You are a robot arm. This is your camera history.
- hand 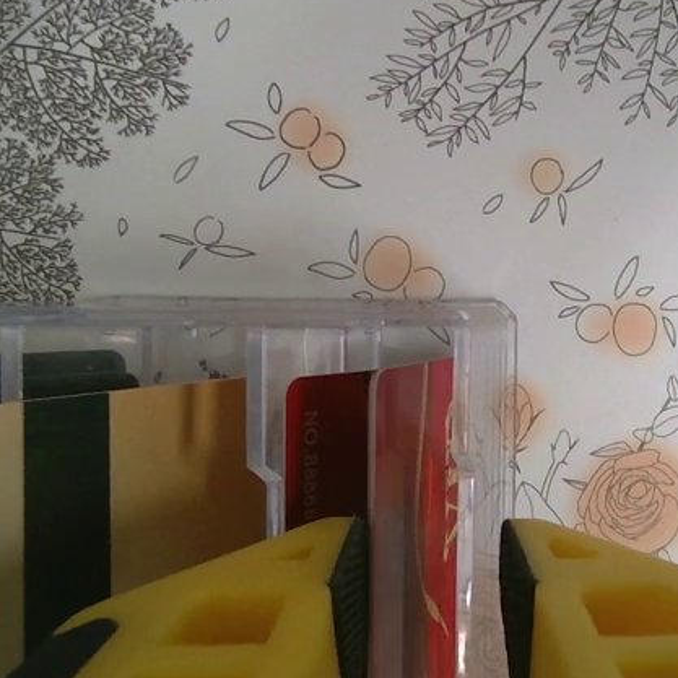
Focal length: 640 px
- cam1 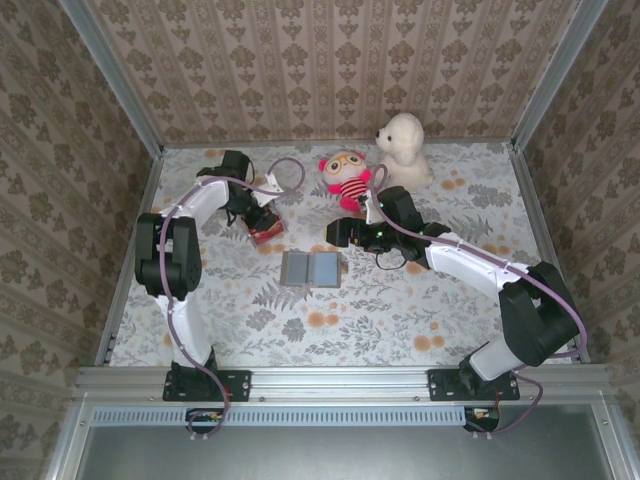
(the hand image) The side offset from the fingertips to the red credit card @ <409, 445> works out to 0.004 meters left.
